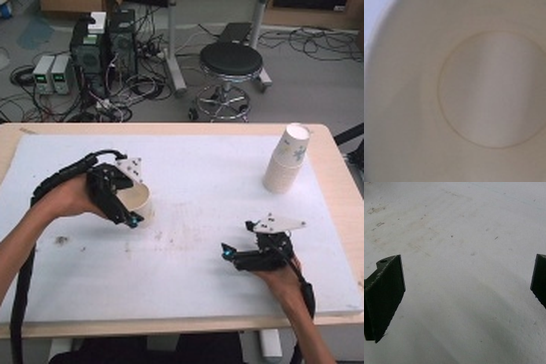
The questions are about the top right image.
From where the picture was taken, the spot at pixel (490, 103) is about 4.6 in away.
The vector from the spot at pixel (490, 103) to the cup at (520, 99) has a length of 0.5 in.
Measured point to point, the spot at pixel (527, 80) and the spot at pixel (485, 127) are 0.9 in apart.
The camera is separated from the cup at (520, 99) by 4.5 in.
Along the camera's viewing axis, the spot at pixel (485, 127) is 4.6 in out.
